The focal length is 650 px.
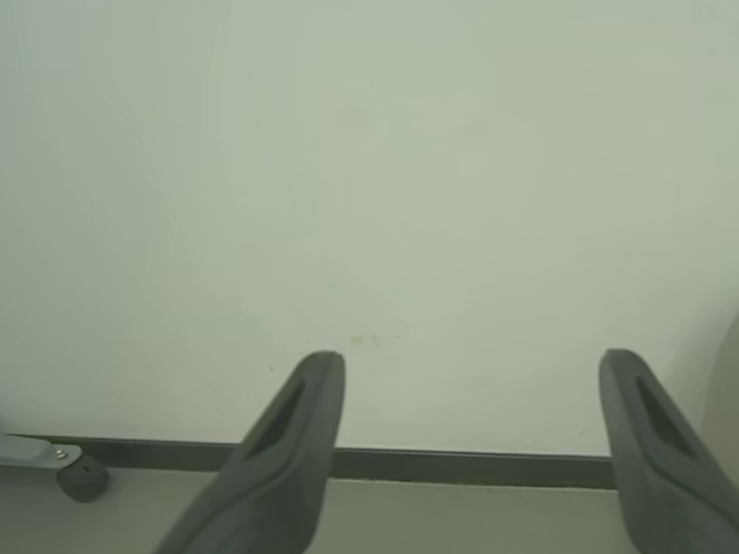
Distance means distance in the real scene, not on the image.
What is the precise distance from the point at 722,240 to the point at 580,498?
344 mm

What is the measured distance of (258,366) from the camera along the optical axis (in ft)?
2.64

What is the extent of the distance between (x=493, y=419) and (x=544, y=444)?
0.222 feet

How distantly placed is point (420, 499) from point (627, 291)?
0.36 metres

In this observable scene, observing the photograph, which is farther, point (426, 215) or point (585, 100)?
point (426, 215)

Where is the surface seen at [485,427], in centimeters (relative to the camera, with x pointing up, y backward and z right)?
(-17.4, -73.7, 13.4)

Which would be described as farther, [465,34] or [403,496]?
[403,496]

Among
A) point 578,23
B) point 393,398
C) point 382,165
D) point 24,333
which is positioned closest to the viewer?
point 578,23

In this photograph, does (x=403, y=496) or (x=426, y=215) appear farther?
(x=403, y=496)

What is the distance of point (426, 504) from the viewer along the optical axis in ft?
2.50

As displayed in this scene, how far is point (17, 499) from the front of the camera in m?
0.96

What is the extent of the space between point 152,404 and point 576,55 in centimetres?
67.4

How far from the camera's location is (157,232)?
0.77 metres

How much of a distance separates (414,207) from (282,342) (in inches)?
9.47

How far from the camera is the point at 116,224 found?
2.558 feet

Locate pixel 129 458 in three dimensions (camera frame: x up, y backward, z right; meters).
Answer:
(-0.255, -0.954, -0.330)

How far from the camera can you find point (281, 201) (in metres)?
0.70

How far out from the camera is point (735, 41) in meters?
0.48

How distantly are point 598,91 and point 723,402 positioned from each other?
279 millimetres

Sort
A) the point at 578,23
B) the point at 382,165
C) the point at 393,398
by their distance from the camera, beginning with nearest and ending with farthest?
the point at 578,23 → the point at 382,165 → the point at 393,398

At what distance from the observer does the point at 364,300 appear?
715 millimetres

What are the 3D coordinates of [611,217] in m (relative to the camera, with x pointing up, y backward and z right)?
(0.057, -0.580, 0.223)

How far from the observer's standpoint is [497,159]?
0.60m
